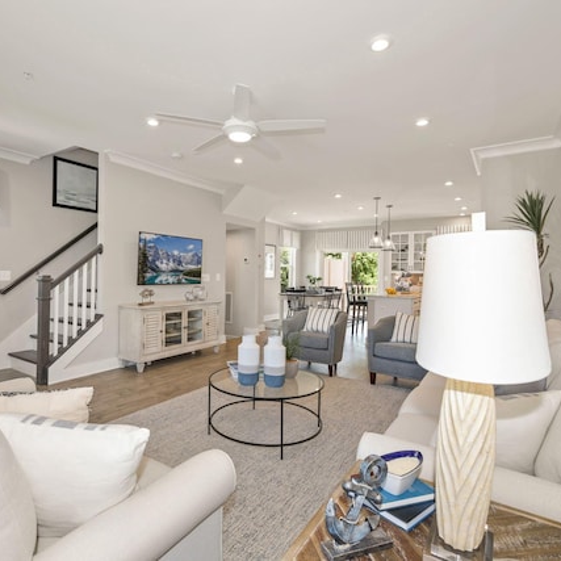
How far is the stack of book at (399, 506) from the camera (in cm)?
108.8
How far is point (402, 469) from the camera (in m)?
1.183
